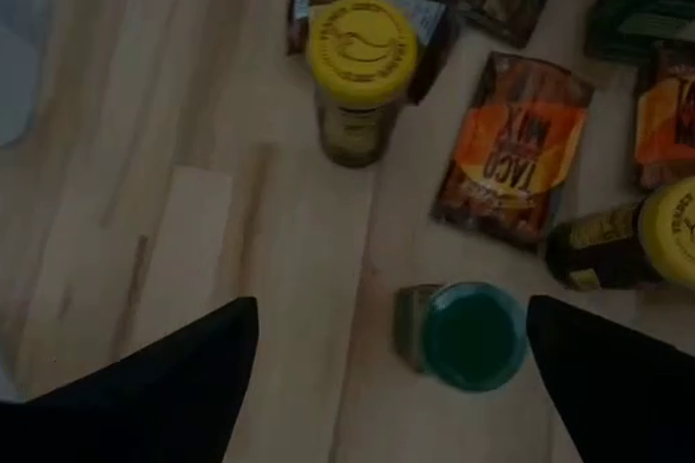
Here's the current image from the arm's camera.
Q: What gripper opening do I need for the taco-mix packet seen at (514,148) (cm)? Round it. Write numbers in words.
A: eight centimetres
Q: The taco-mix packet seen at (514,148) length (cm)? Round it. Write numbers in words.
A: twelve centimetres
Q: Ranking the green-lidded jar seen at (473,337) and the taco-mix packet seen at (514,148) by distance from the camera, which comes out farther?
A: the taco-mix packet
